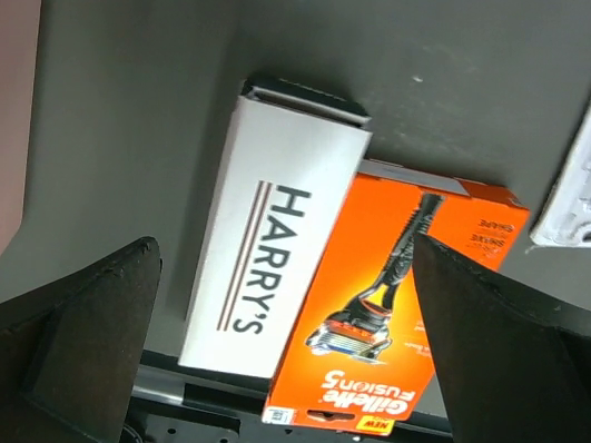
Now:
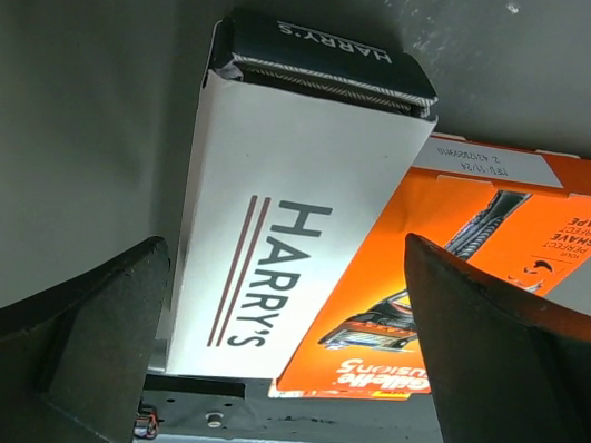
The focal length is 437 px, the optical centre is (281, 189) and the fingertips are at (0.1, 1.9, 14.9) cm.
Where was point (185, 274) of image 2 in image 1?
[208, 248]
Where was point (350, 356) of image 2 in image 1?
[332, 367]
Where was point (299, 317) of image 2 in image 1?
[289, 301]
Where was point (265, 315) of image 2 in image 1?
[264, 295]
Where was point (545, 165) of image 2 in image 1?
[458, 184]
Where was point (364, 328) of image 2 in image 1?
[342, 330]
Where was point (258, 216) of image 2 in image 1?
[263, 198]
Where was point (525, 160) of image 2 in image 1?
[444, 180]
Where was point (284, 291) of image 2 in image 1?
[278, 268]
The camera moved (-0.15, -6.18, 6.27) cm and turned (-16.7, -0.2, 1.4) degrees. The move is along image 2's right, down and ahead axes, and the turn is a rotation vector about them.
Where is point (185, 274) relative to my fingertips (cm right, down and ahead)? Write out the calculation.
Match in image 1: (208, 248)
Lens distortion: small
With the camera's turn undone = (208, 248) rotated by (16.7, 0.2, -1.4) degrees = (209, 121)
Disparity in y = 121 − 274 = -153 px
Pixels from centre = 121 − 189 = -68 px
Depth = (focal length × move down − pixels from centre × move ahead) / disparity = (437 × (-6.18) − (-68) × 6.27) / (-153) = (-2700.66 − (-426.36)) / (-153) = -2274.3 / (-153) = 14.9 cm
Right of the camera = (x − centre x) × depth / focal length = (185 − 281) × 14.9 / 437 = -3.3 cm
Down from the camera = (y − centre y) × depth / focal length = (274 − 189) × 14.9 / 437 = 2.9 cm
Offset = (right, down, depth) − fingertips = (-3.3, 2.9, 14.9) − (0.1, 1.9, 14.9) = (-3.4, 1.0, 0.0) cm
Between the fingers? maybe
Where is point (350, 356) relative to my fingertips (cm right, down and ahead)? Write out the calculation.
Match in image 1: (332, 367)
Lens distortion: small
With the camera's turn undone = (332, 367) rotated by (16.7, 0.2, -1.4) degrees = (333, 230)
Disparity in y = 230 − 356 = -126 px
Pixels from centre = 230 − 189 = 41 px
Depth = (focal length × move down − pixels from centre × move ahead) / disparity = (437 × (-6.18) − 41 × 6.27) / (-126) = (-2700.66 − 257.07) / (-126) = -2957.73 / (-126) = 23.5 cm
Right of the camera = (x − centre x) × depth / focal length = (350 − 281) × 23.5 / 437 = 3.7 cm
Down from the camera = (y − centre y) × depth / focal length = (356 − 189) × 23.5 / 437 = 9.0 cm
Offset = (right, down, depth) − fingertips = (3.7, 9.0, 23.5) − (0.1, 1.9, 14.9) = (3.6, 7.1, 8.6) cm
Between the fingers? no
